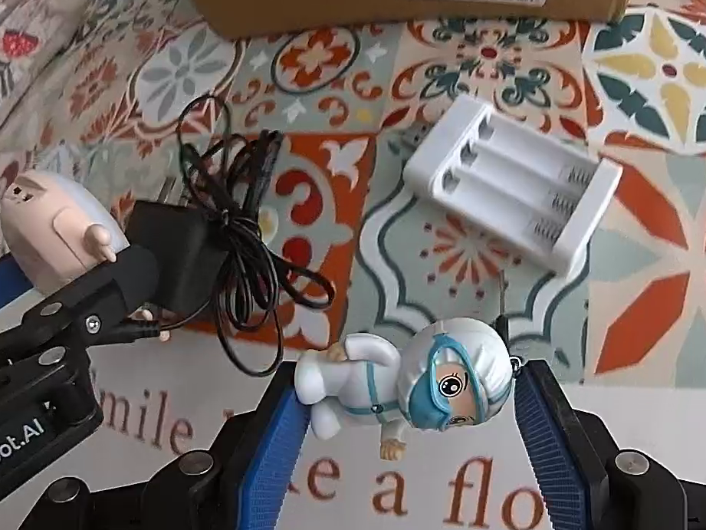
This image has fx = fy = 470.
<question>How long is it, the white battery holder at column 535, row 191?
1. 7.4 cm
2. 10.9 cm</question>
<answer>1.</answer>
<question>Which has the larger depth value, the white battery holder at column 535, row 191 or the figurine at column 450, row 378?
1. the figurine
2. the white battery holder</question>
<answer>2.</answer>
